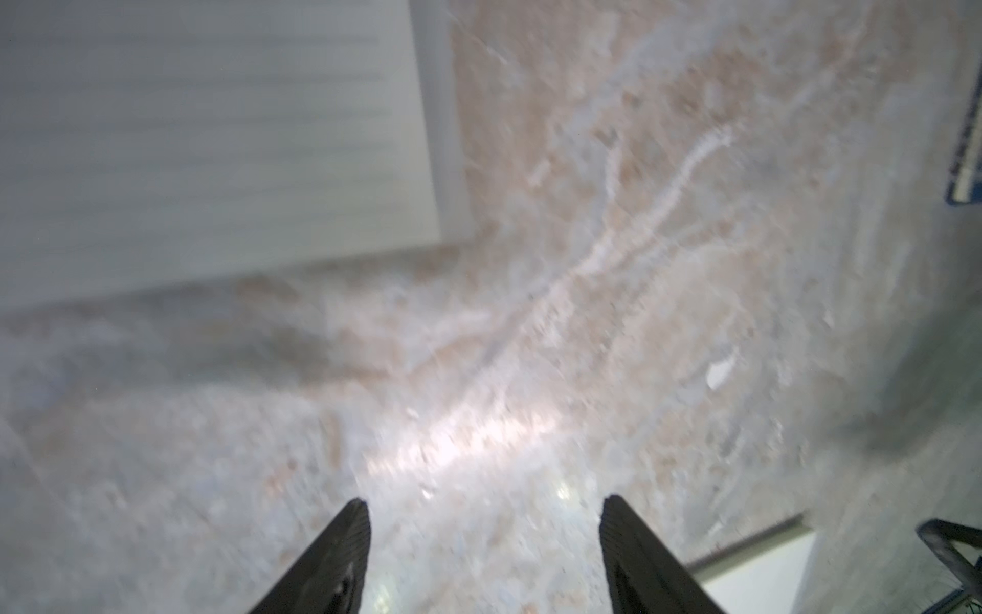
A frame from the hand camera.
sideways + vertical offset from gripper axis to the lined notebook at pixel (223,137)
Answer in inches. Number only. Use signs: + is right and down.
-2.8, -3.4
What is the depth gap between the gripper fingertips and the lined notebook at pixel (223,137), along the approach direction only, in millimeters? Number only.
41
